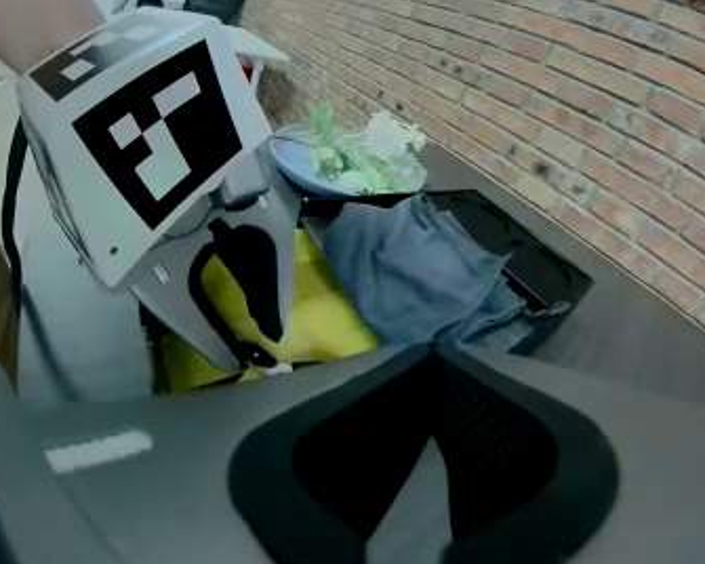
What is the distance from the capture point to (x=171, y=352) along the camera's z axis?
24.8 cm

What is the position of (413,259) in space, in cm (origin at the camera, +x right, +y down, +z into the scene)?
(5.0, -1.8, 26.5)

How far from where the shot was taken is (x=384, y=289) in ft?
0.771

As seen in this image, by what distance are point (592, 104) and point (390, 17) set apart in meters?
0.765

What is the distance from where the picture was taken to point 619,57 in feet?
1.226

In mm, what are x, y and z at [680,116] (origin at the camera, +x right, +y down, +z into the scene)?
(593, -269, 328)

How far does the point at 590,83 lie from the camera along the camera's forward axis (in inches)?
17.47

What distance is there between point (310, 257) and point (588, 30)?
2.332 feet

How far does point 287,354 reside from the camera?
0.864ft

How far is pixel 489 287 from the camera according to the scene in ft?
0.797

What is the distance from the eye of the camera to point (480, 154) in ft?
2.367

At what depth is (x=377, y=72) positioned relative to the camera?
0.947 metres

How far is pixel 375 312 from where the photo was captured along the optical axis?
224 mm

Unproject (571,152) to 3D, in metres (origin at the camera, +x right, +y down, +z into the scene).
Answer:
(0.463, -0.261, 0.532)

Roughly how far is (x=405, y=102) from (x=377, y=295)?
87.6cm

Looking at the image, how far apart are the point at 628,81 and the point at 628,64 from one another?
3.7cm

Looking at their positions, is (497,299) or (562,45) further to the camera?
(562,45)

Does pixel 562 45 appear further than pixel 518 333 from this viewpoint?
Yes

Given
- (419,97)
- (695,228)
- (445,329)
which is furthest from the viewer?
(419,97)

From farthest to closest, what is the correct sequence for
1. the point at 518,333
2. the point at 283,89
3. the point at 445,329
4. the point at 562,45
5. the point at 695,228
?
the point at 283,89 → the point at 562,45 → the point at 695,228 → the point at 518,333 → the point at 445,329

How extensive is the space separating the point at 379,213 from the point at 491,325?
139 millimetres

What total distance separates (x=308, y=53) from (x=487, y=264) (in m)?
1.496

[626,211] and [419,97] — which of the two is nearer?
[626,211]
